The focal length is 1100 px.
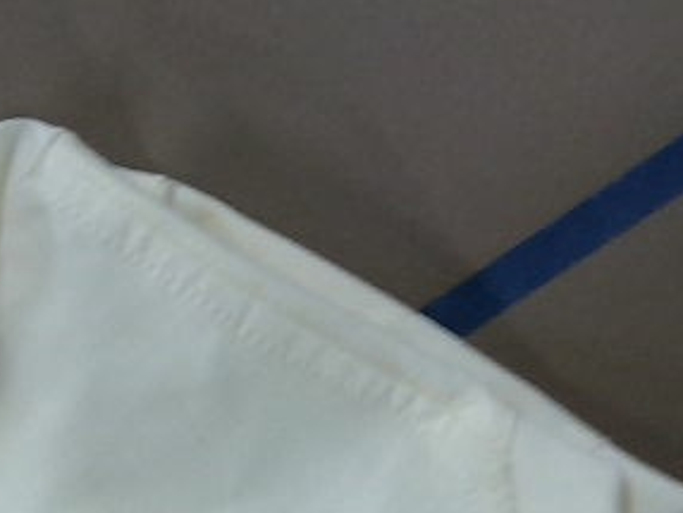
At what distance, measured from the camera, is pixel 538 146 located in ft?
0.748

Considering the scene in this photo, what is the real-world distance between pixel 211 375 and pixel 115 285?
2.9 centimetres

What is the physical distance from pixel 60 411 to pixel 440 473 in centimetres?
8.8

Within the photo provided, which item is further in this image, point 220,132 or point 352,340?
point 220,132

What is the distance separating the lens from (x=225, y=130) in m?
0.255

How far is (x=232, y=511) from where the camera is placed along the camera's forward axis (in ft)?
0.809

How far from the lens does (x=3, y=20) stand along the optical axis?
278 millimetres

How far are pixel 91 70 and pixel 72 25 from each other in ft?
0.043

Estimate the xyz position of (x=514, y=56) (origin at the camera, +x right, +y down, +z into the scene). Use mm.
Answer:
(37, -43, 231)

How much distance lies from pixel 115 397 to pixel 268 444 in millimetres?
36

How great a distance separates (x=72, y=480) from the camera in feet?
0.848

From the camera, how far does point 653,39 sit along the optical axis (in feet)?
0.720

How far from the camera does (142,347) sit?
24.8cm

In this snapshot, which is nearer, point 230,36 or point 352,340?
point 352,340

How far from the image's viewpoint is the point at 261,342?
240 mm

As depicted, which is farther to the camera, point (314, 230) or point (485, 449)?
point (314, 230)

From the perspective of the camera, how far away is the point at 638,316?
0.717ft

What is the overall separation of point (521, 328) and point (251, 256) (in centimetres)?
5.9

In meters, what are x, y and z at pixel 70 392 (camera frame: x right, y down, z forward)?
(-0.060, 0.030, 0.255)

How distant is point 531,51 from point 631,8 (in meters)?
0.023

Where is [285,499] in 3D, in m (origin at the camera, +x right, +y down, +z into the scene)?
(-0.012, 0.051, 0.242)
